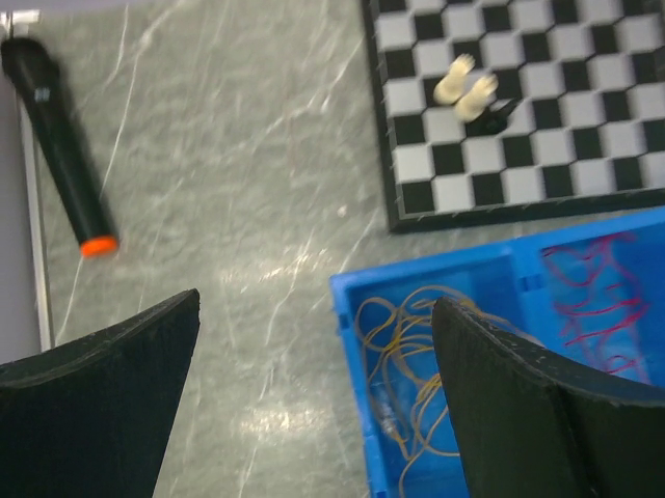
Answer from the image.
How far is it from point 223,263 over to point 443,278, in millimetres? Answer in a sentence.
The 3D distance between point 223,263 and point 443,278 comes to 230 mm.
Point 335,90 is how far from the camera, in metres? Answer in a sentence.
The distance from the camera to point 335,90 is 0.442 m.
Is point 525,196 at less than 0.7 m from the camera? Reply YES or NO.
YES
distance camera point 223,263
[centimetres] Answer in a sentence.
Measured from the camera, point 223,263 is 43.2 cm away.
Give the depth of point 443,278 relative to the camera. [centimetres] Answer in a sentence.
Measured from the camera, point 443,278 is 41.9 cm away.
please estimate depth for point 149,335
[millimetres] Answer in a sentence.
In this image, the depth of point 149,335 is roughly 107 mm.
